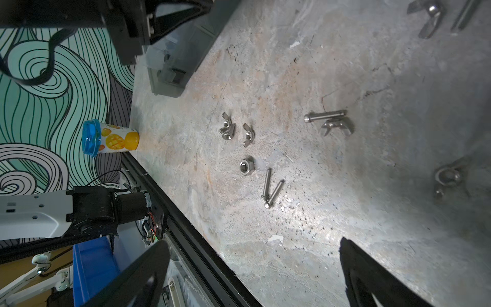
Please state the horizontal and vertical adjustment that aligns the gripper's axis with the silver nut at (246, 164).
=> Left 5 mm; down 28 mm.
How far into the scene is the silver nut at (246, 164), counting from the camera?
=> 228 mm.
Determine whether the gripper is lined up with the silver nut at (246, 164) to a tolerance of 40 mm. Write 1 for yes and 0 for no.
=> 1
